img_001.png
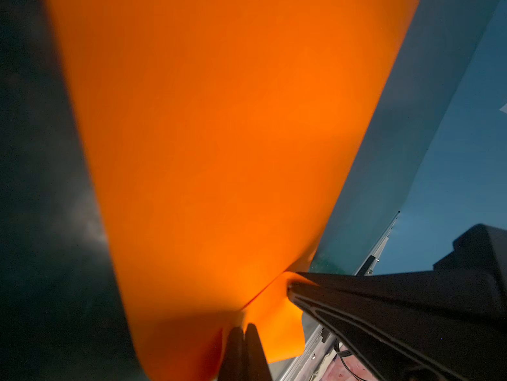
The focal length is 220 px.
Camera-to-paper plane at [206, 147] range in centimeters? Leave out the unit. 4.3
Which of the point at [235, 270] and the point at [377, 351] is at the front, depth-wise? point at [235, 270]
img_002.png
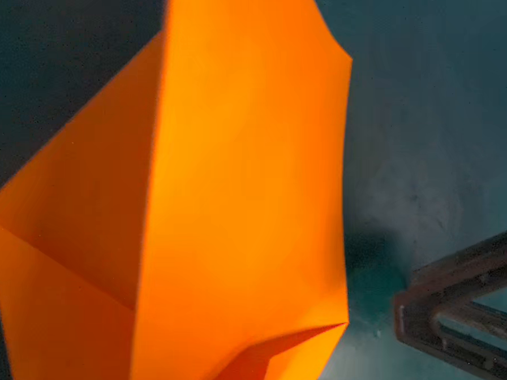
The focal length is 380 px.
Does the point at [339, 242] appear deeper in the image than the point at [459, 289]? Yep.
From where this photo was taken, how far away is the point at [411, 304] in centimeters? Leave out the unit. 11.8
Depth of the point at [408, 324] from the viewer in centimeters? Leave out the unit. 12.0
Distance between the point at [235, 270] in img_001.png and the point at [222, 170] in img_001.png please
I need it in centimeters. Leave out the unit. 3.7
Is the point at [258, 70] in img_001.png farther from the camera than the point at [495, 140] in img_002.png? Nope.
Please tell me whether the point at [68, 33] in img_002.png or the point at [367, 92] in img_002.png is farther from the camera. point at [367, 92] in img_002.png
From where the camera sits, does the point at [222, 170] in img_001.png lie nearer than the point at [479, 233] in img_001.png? Yep.
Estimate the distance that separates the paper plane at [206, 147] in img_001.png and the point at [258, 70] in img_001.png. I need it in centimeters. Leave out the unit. 1.8
